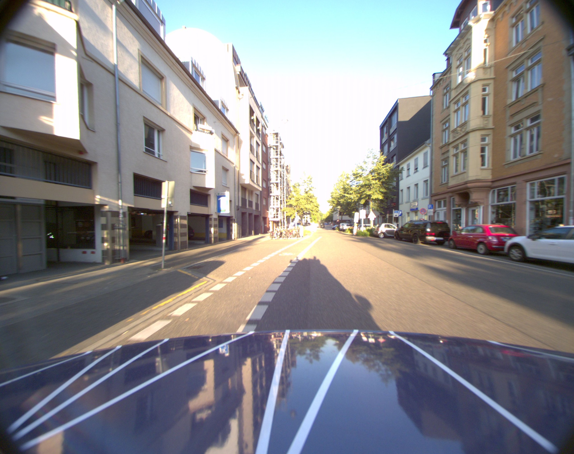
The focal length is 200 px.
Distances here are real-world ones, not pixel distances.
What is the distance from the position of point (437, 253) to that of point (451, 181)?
911 centimetres

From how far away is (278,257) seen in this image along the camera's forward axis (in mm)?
10305

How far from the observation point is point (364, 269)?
7.35 meters

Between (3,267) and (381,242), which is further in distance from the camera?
(381,242)

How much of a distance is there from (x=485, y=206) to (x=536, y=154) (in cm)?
403

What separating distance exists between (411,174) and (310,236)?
51.7 ft

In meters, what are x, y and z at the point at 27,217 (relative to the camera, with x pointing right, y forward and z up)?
(-8.44, 6.52, 0.38)

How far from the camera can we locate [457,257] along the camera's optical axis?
9793 millimetres

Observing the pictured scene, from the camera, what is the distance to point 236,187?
20.1 metres

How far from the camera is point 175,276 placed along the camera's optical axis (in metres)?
6.80

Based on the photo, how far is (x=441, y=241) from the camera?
13.4 meters

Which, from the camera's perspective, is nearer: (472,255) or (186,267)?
(186,267)

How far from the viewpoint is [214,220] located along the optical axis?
15727 millimetres

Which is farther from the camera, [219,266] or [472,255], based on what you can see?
[472,255]

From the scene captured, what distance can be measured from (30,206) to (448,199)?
2632 centimetres

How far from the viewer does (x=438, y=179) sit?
20.3m

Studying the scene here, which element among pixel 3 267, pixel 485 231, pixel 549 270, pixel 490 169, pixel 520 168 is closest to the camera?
pixel 3 267

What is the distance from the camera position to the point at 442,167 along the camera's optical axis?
775 inches

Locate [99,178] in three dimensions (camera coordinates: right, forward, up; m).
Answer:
(-6.90, 7.36, 1.86)

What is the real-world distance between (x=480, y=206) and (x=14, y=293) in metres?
23.2

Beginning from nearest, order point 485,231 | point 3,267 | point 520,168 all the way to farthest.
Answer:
point 3,267
point 485,231
point 520,168

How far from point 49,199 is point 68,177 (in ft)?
9.10

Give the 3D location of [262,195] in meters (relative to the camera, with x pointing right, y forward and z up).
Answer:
(-3.74, 29.41, 4.92)
